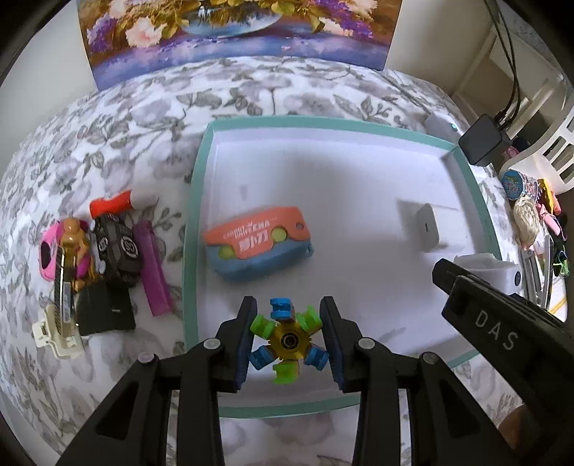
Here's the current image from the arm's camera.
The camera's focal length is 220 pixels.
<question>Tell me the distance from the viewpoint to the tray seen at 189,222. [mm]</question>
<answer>Somewhere near 142 millimetres.</answer>
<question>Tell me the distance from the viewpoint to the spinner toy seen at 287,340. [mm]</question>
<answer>Somewhere near 97 millimetres.</answer>
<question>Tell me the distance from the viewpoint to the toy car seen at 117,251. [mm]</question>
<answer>Somewhere near 127 millimetres.</answer>
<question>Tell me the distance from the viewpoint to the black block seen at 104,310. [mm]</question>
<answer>Somewhere near 116 millimetres.</answer>
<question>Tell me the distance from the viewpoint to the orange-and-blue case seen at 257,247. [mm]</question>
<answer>Somewhere near 144 millimetres.</answer>
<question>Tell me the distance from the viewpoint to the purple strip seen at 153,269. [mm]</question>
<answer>Somewhere near 149 millimetres.</answer>
